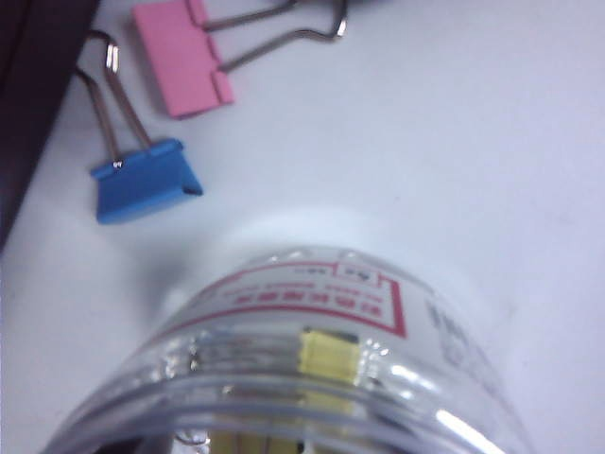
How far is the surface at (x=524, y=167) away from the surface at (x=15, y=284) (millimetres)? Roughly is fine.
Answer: Around 140 mm, point to point.
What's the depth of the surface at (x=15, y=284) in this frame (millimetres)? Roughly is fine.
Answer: That's 125 mm.
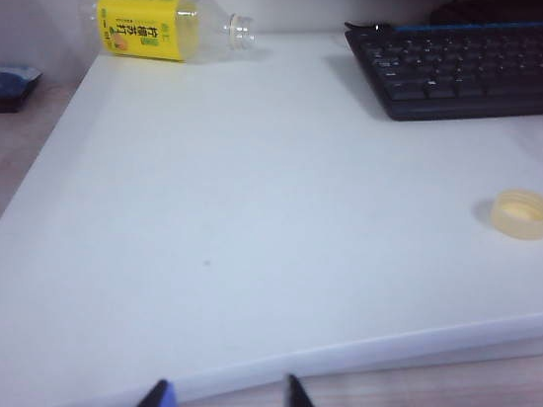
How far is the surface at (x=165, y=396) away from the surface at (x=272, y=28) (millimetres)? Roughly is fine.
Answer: Around 524 mm, point to point.
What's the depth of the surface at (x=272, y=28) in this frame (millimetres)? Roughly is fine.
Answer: That's 549 mm.
